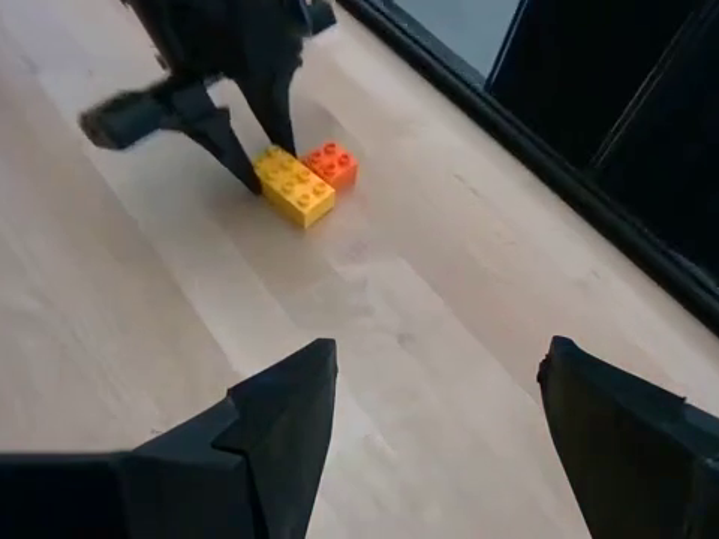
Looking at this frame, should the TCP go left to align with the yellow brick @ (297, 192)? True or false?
true
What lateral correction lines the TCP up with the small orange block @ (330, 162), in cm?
6.2 cm to the left
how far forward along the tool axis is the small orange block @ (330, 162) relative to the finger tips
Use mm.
283 mm
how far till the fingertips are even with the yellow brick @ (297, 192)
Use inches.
10.1 in
